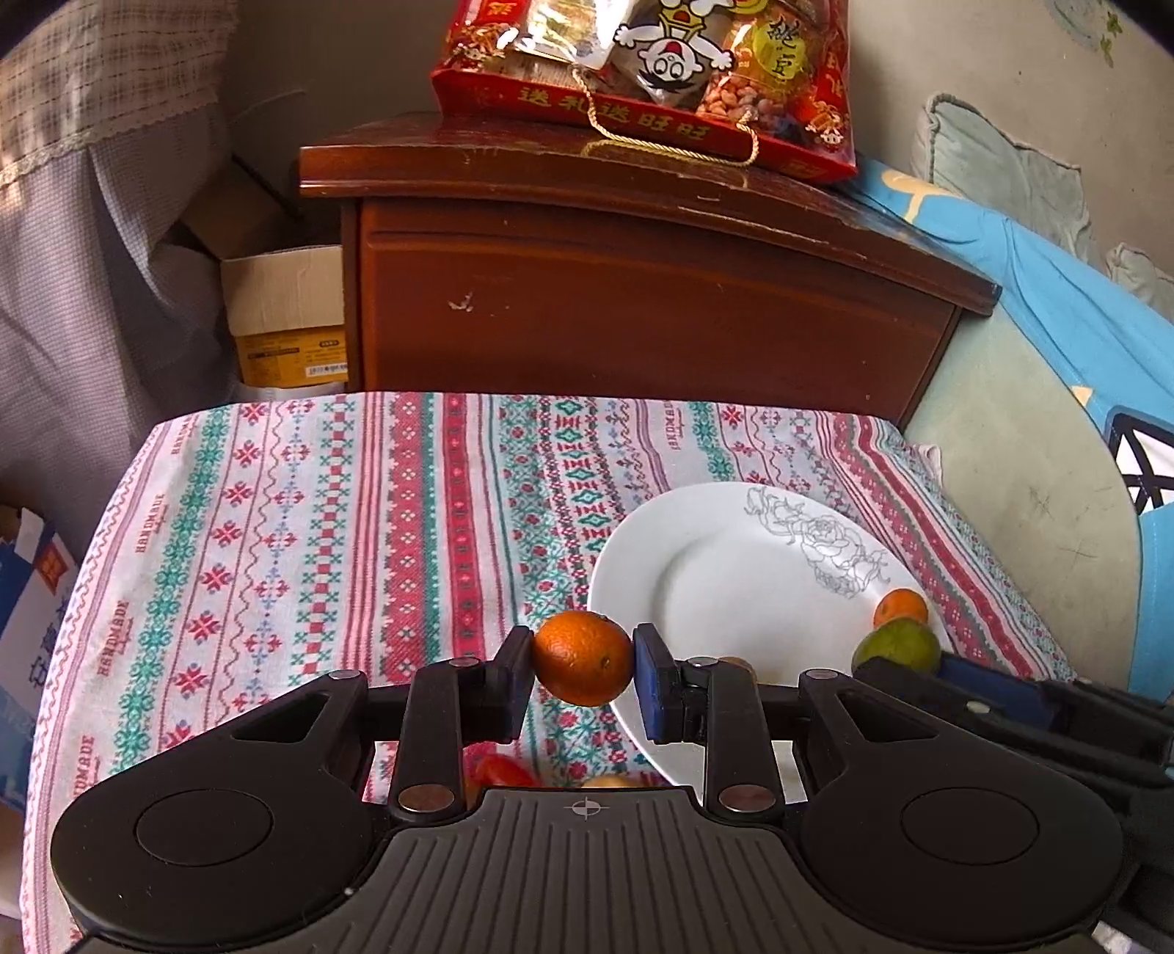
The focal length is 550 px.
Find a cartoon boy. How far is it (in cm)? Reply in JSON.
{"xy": [661, 74], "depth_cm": 36.4}
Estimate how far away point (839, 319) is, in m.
0.348
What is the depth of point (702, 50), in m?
0.345
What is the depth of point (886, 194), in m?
0.442
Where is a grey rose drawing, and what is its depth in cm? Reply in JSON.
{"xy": [828, 546], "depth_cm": 30.2}
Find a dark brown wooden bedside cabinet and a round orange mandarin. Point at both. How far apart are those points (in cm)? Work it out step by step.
Dark brown wooden bedside cabinet: at (632, 294), depth ≈ 31.8 cm
Round orange mandarin: at (582, 658), depth ≈ 13.5 cm
Gap in the image plane ≈ 17.1 cm
Depth gap = 31.8 - 13.5 = 18.3 cm
Distance = sqrt(gap in the image plane^2 + depth gap^2) = sqrt(17.1^2 + 18.3^2) = 25.0 cm
